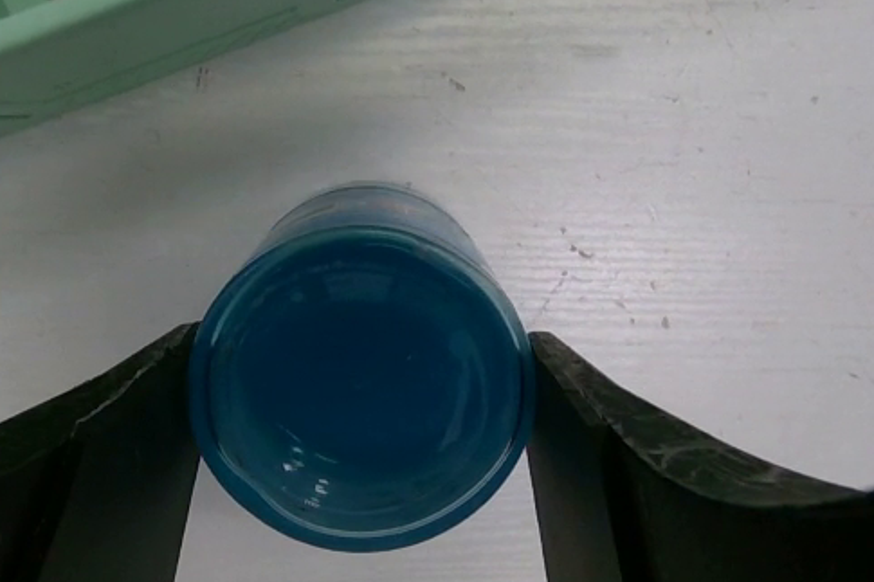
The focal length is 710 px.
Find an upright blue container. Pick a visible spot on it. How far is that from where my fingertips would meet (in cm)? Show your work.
Where the fingertips would meet: at (366, 346), depth ≈ 14.9 cm
Upright blue container: at (361, 395), depth ≈ 12.6 cm
Forward = object depth - fingertip depth = 12.6 - 14.9 = -2.3 cm
Right of the fingertips ≈ 0.0 cm
Down from the fingertips ≈ 0.6 cm
Distance = sqrt(forward^2 + right^2 + down^2) = sqrt((-2.3)^2 + 0.0^2 + 0.6^2) = 2.4 cm
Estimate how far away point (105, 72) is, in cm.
14.7
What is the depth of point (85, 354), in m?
0.201
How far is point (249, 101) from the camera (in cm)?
18.6
